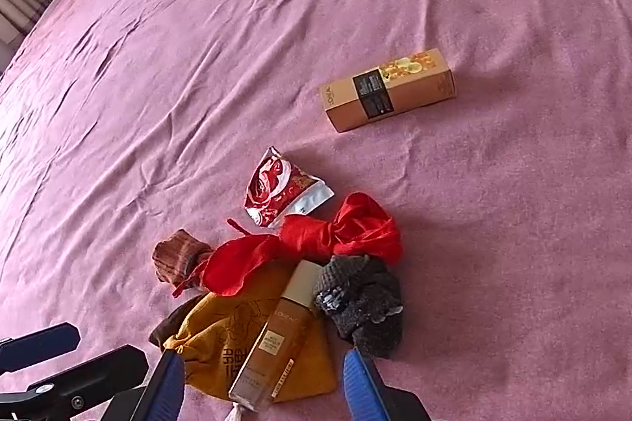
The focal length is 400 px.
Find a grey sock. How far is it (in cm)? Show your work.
Location: (362, 305)
Opposite edges: (316, 306), (403, 306)
Size in the image = 403 − 316 = 87 px
True size ≈ 6.2 cm
Depth = focal length × true size / size in the image = 400 × 6.2 / 87 = 28.5 cm
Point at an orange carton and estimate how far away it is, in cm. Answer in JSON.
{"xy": [387, 88], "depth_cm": 32.4}
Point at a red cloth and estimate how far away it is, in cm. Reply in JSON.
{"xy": [310, 239], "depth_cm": 30.4}
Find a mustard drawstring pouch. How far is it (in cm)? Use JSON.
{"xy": [206, 340], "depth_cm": 31.1}
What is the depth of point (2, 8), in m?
1.45
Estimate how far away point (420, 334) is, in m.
0.28
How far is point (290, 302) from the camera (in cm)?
30.0
